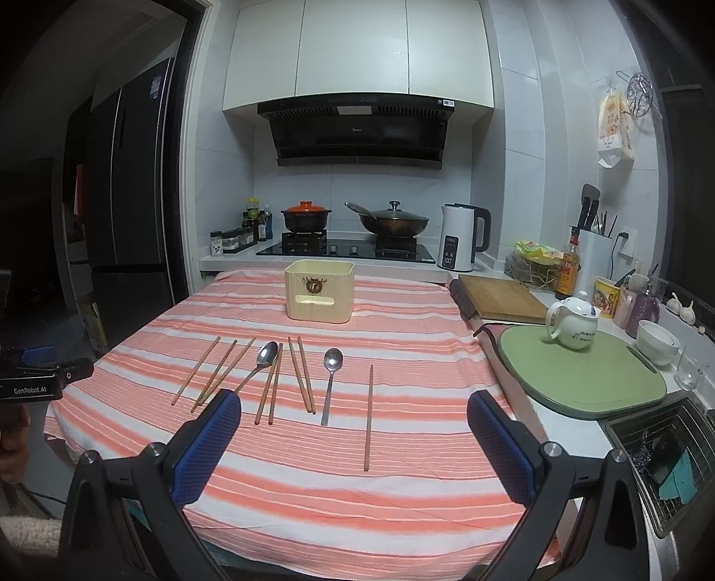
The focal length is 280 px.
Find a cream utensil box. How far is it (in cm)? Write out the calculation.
Location: (318, 287)
Endpoints: (285, 289), (353, 292)
Size in pixels = √((353 - 285)² + (292 - 289)²) = 68 px
Physical size ≈ 16.6 cm
Distance from the camera = focal length × physical size / size in pixels = 280 × 16.6 / 68 = 68.4 cm
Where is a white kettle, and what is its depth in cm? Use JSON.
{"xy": [458, 241], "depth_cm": 90.6}
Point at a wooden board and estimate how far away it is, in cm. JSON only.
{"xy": [497, 299], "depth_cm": 63.2}
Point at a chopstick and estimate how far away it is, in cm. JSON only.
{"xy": [217, 339], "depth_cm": 56.6}
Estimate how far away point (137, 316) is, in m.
1.169
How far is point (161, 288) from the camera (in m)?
1.068
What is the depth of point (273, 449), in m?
0.315
